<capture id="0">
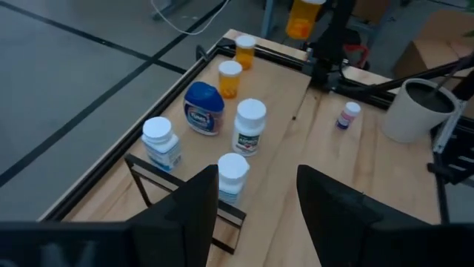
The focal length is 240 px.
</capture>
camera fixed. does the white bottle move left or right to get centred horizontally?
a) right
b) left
a
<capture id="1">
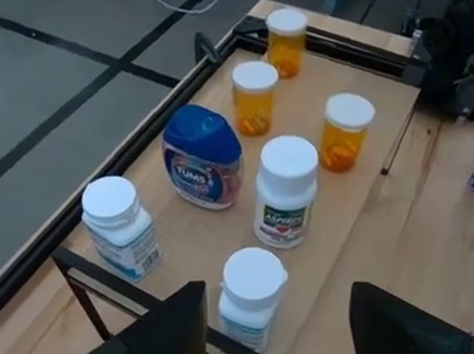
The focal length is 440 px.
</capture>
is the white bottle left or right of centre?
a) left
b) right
a
